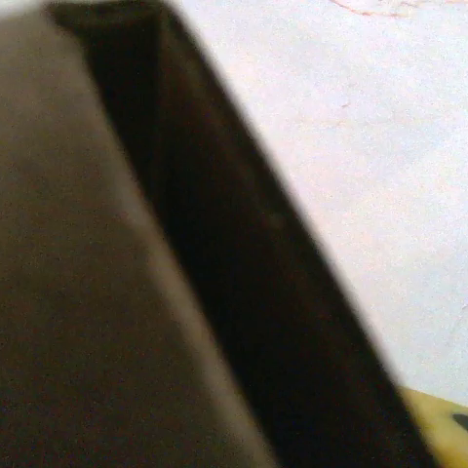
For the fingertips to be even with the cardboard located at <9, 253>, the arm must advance 0.08m.
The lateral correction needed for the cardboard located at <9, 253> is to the left.
